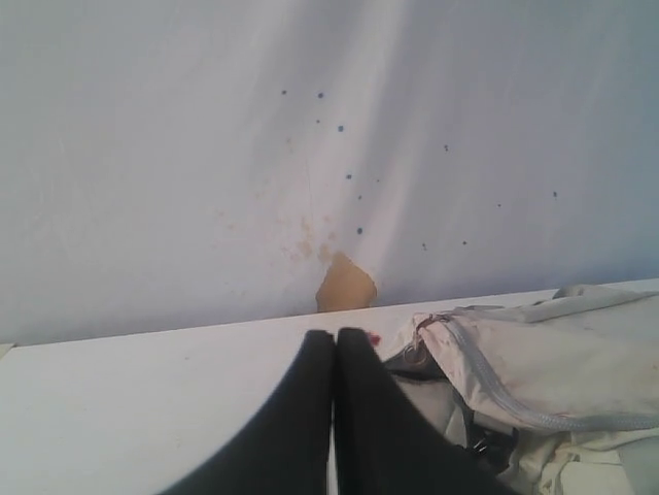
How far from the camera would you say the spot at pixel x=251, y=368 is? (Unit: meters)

0.802

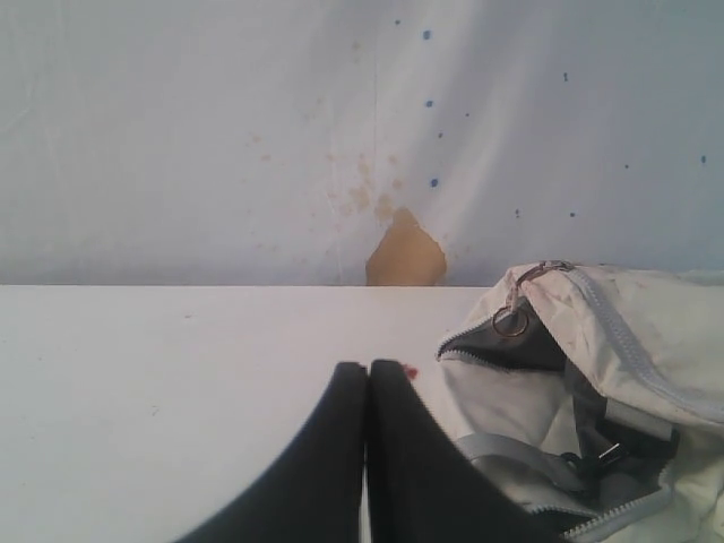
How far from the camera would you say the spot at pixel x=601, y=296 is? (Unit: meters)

0.409

